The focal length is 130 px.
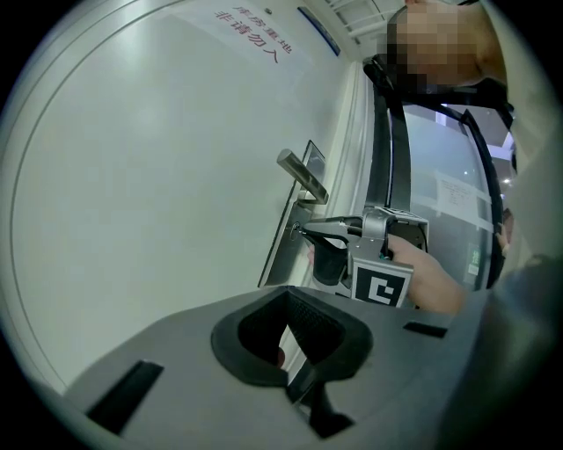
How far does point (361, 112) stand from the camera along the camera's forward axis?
1.232 ft

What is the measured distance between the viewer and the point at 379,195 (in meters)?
0.496

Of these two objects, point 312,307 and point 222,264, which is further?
point 222,264

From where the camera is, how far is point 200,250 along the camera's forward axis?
0.161 meters

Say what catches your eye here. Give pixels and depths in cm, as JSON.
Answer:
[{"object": "lock plate", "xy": [283, 250], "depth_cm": 25.6}, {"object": "handle", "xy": [301, 177], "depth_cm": 18.7}, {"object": "small key", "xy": [296, 233], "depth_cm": 27.2}]

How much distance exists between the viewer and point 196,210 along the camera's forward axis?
152 millimetres

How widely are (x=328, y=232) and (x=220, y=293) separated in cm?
20.3

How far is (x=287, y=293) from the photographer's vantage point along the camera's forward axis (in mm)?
95

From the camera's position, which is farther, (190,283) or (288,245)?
(288,245)

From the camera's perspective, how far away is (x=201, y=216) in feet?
0.518

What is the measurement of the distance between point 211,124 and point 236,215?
0.135m

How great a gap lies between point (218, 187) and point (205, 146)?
0.191 feet

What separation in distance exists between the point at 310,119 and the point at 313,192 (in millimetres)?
199

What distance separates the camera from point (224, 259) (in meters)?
0.186

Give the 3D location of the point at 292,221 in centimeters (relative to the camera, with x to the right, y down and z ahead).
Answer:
(2.0, -0.6, 26.0)

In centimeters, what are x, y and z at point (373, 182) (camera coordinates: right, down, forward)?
(41.2, -19.0, 51.8)

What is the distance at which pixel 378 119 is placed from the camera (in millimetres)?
574

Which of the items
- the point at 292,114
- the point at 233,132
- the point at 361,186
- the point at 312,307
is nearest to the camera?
the point at 312,307
